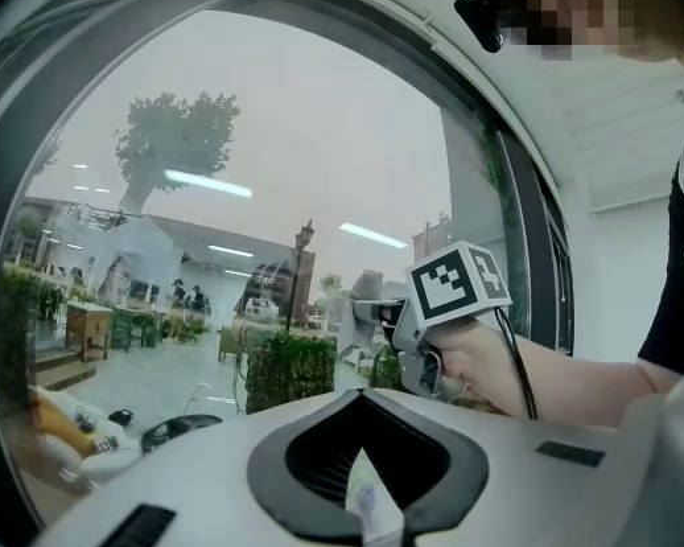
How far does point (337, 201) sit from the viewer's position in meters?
0.591

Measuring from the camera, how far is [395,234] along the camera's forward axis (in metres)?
0.644

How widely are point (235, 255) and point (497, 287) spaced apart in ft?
1.704

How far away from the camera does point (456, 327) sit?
0.179 meters

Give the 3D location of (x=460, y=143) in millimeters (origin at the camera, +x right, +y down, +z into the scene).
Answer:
(634, -738, 909)

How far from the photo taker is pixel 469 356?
6.78 inches

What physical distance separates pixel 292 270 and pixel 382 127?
26.57 inches

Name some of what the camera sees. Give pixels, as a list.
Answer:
- glass [235,186]

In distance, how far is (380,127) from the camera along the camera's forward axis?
707mm

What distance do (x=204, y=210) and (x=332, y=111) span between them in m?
0.552

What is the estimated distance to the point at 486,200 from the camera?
89.2cm

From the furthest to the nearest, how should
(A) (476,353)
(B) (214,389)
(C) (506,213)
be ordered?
1. (C) (506,213)
2. (B) (214,389)
3. (A) (476,353)

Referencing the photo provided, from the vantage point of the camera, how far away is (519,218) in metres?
0.797

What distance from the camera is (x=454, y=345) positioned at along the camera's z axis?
7.05 inches

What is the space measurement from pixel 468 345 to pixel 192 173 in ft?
2.317

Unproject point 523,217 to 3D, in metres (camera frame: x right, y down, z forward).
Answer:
(0.909, -0.311, 0.780)

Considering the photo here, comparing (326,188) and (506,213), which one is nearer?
(326,188)

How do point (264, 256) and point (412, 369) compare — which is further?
point (264, 256)
